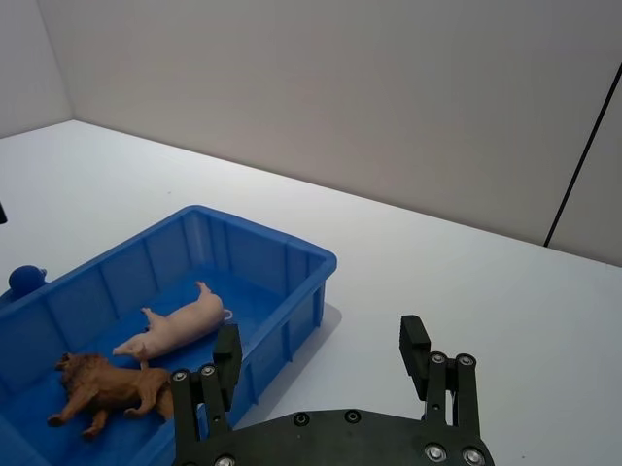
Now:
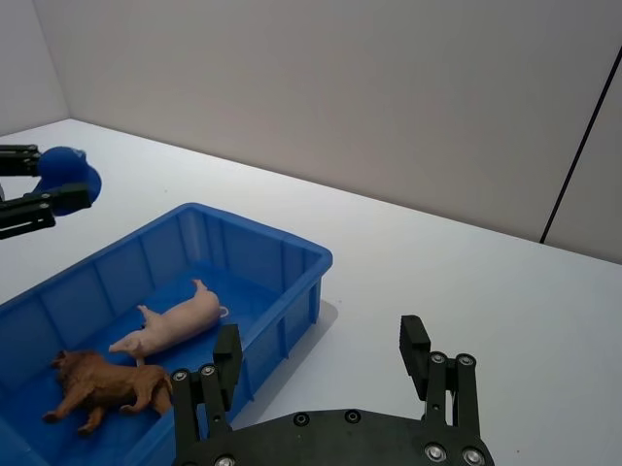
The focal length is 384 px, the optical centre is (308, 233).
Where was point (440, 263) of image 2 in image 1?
[444, 266]
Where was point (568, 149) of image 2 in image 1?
[572, 153]
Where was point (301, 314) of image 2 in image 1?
[305, 317]
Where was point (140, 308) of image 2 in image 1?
[144, 310]
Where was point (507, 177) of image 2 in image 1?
[511, 180]
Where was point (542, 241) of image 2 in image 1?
[546, 244]
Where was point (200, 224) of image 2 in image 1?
[204, 227]
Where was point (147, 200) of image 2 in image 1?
[150, 202]
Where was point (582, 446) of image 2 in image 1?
[588, 452]
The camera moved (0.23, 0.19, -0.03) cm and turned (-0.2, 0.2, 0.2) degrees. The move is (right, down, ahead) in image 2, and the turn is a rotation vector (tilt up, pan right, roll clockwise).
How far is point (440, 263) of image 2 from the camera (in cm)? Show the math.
Same point in image 1: (444, 266)
Lens distortion: small
Without the rotation = (444, 266) rotated by (0.2, -0.2, -0.2) degrees = (443, 264)
Parallax in x = 443 - 440 = 3 px, too small to triangulate
Depth by eye ≈ 43.5 cm
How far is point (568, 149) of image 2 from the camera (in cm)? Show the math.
Same point in image 1: (572, 153)
Lens distortion: small
Without the rotation = (572, 153) rotated by (0.2, -0.2, -0.2) degrees = (570, 151)
Parallax in x = 570 - 568 = 2 px, too small to triangulate
Depth by eye ≈ 41.0 cm
